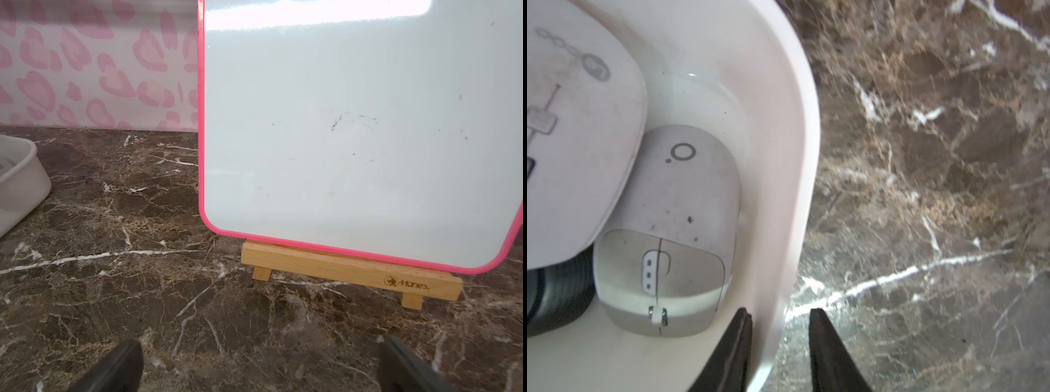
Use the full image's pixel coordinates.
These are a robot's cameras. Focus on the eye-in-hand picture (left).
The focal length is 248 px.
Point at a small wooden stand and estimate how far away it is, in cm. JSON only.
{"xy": [348, 269], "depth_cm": 22.2}
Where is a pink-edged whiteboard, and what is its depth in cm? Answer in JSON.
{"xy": [382, 124], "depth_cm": 20.0}
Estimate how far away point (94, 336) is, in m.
0.239
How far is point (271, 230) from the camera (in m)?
0.246
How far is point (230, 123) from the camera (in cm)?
21.9
